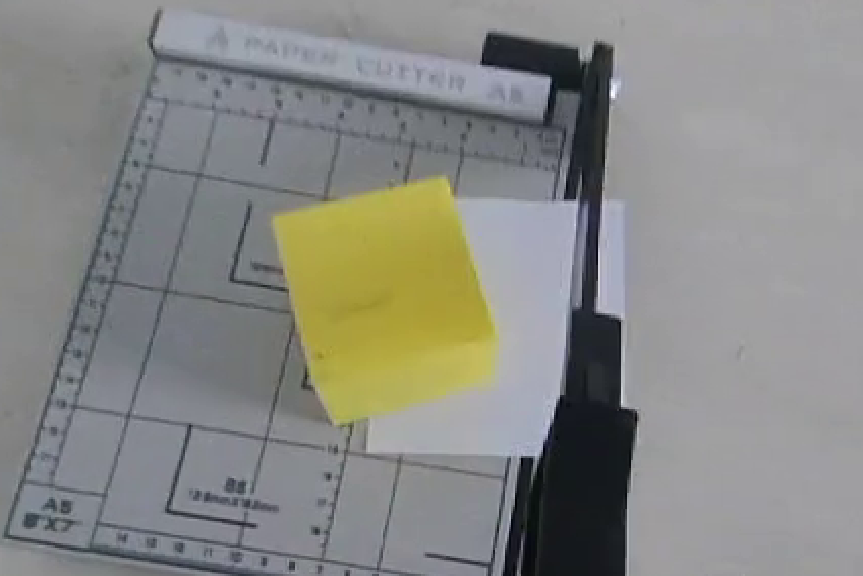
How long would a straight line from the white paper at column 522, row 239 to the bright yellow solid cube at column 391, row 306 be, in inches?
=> About 3.6 inches
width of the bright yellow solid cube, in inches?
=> About 2.4 inches
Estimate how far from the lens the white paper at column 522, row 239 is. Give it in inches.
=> About 15.6 inches
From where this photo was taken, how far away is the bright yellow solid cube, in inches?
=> About 12.7 inches
